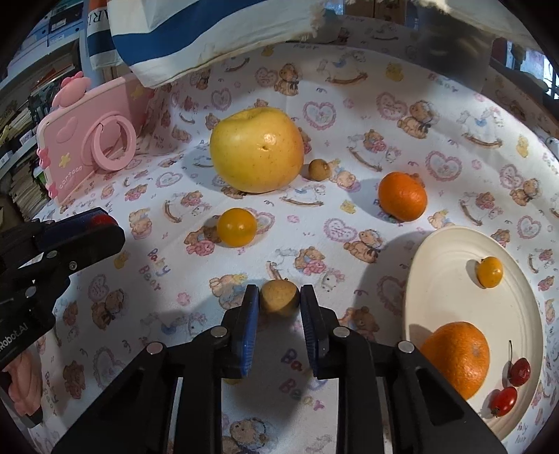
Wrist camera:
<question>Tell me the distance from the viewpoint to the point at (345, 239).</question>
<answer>Measured from the camera, the point at (345, 239) is 7 inches away.</answer>
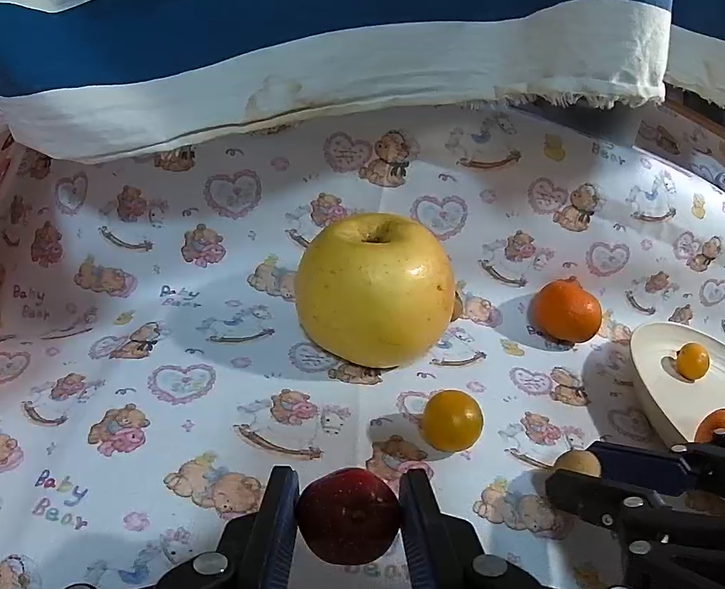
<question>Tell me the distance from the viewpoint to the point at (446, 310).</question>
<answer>Measured from the camera, the point at (446, 310) is 9 inches away.</answer>
